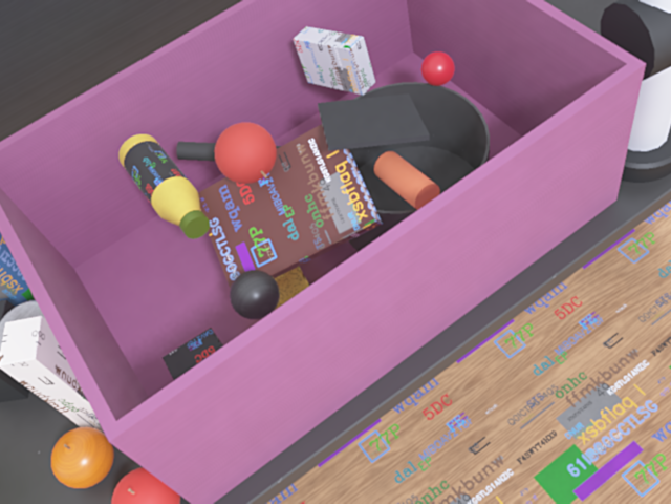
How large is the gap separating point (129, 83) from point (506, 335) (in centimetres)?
101.9

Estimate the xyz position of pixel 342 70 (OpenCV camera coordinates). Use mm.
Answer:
(8, -220, 883)

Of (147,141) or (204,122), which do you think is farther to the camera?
(204,122)

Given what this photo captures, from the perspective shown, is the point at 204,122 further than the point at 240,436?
Yes

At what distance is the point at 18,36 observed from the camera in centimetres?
107.9

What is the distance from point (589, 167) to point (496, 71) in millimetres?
210

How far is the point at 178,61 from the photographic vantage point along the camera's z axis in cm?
86.3

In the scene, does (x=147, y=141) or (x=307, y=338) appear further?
(x=147, y=141)

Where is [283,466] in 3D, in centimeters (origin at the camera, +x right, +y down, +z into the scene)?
(-5.5, 22.9, 77.6)

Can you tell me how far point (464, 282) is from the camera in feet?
2.56

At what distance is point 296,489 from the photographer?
4.830 ft

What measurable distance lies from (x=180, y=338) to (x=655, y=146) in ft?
2.03

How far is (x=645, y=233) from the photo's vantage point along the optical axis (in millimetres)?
1642

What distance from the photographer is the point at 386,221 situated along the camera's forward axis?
801mm

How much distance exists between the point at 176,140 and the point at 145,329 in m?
0.24

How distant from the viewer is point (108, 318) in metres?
0.92

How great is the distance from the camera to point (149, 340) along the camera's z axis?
2.928 ft
